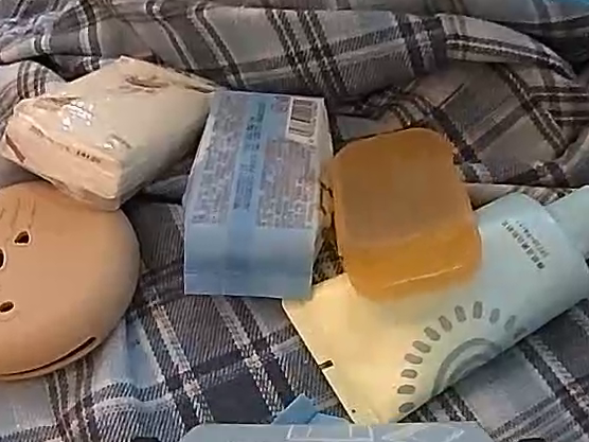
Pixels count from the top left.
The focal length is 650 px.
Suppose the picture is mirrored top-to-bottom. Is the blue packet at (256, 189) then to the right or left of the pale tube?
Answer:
Left.
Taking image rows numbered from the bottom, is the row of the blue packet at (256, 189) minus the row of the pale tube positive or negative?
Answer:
Positive.
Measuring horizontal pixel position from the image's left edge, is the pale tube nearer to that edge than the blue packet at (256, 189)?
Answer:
No.
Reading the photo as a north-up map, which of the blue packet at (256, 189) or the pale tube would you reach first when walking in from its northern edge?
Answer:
The blue packet.
